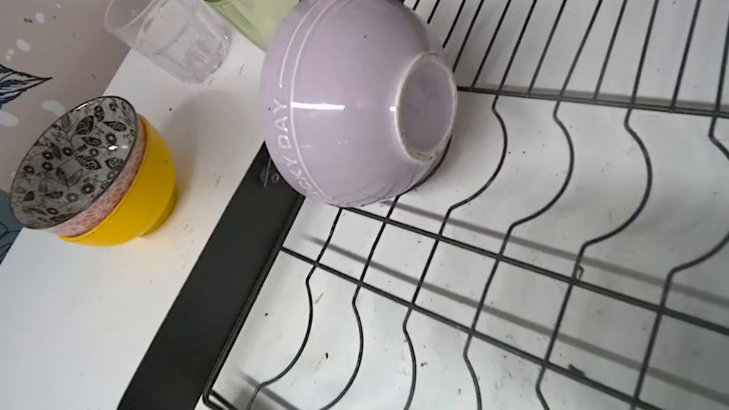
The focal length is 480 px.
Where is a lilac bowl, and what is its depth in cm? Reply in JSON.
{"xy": [355, 83], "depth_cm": 21.5}
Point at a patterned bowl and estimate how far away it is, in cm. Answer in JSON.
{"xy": [75, 173], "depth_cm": 42.4}
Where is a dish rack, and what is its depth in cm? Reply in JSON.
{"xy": [680, 256], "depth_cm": 21.0}
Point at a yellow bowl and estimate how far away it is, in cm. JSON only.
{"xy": [141, 211], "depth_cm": 38.2}
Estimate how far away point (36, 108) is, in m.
0.605
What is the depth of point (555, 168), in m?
0.252
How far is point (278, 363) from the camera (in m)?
0.291
